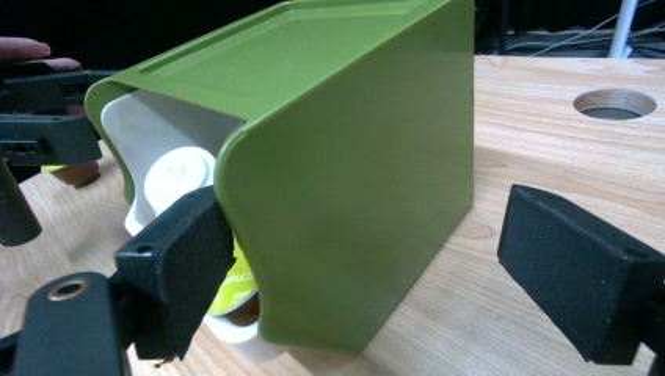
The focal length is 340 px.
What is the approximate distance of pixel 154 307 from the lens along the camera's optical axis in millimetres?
59

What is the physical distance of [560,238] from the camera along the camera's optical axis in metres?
0.074

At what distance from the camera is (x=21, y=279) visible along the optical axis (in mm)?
280

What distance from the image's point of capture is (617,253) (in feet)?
0.200

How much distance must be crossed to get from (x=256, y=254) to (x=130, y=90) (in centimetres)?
13.6

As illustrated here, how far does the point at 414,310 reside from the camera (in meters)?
0.174

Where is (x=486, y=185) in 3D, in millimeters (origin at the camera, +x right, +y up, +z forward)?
(104, 1, 228)

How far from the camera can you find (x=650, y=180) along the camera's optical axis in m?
0.198

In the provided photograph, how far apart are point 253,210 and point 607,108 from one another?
32.9 centimetres

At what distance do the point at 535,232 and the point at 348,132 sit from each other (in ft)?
0.202

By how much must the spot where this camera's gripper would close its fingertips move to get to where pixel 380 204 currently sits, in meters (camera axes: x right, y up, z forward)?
(0.011, 0.000, 0.027)

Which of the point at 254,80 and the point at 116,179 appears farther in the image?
the point at 116,179

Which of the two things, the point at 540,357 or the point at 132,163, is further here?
the point at 132,163

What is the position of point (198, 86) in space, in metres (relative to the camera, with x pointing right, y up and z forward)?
(-0.044, 0.033, 0.111)

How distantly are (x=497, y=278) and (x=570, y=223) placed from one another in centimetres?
11.7

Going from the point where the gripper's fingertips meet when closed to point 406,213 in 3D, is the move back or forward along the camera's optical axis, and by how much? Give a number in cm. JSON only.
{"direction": "forward", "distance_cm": 4.5}

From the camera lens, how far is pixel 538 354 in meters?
0.144

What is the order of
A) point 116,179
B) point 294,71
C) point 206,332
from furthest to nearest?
point 116,179, point 206,332, point 294,71

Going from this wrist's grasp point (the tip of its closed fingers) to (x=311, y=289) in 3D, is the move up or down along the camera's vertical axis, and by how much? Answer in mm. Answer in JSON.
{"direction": "down", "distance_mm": 30}

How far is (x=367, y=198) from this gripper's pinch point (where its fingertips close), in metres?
0.020

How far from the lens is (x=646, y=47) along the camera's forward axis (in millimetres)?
1438

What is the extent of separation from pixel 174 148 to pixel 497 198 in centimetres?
19.9

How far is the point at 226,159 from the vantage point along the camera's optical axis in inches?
2.94

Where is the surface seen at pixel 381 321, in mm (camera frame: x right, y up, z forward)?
(25, -67, 169)

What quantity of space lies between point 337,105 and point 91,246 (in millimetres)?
286

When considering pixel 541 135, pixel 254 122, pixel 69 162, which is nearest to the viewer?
pixel 254 122
